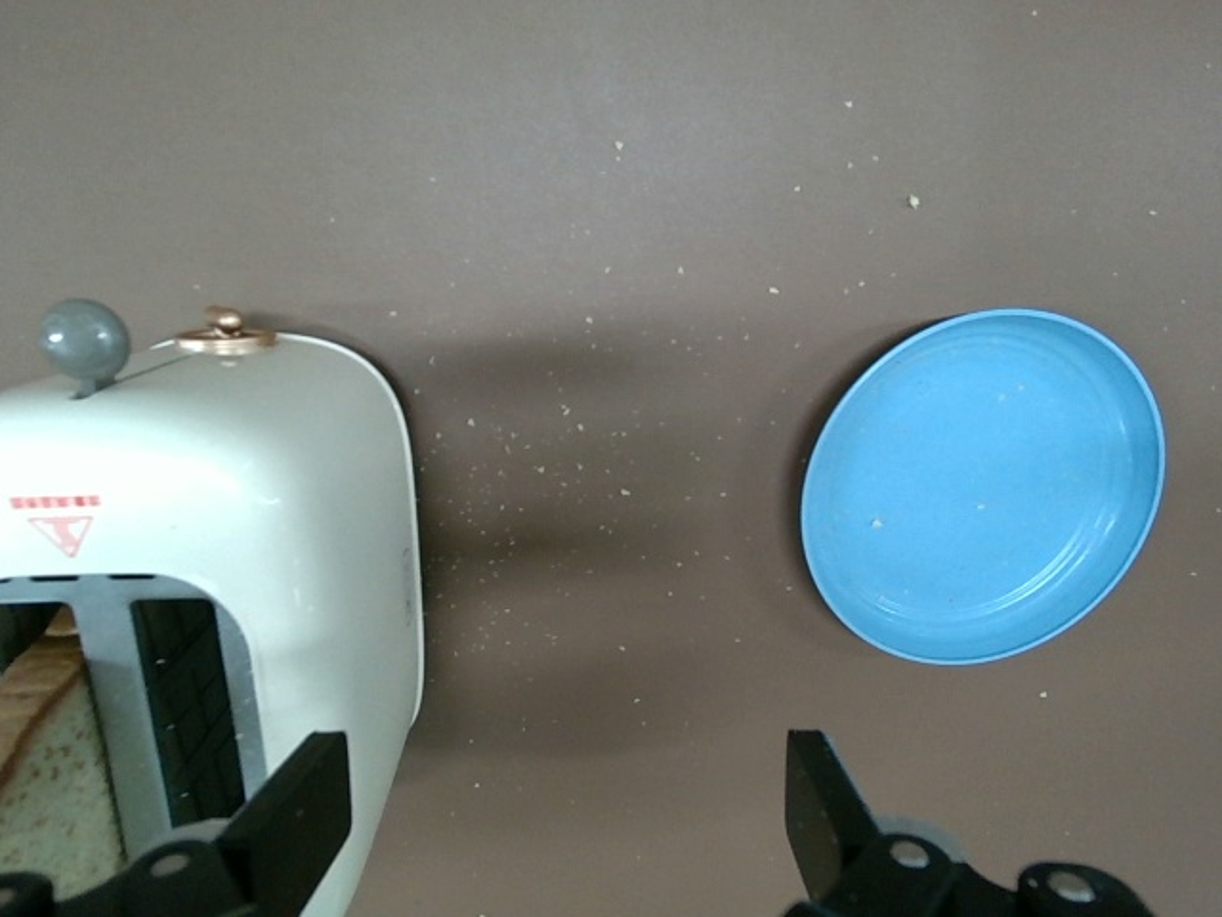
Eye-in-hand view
Prompt: Width of the blue plate please.
[a] 197 millimeters
[b] 110 millimeters
[c] 352 millimeters
[d] 631 millimeters
Response: a

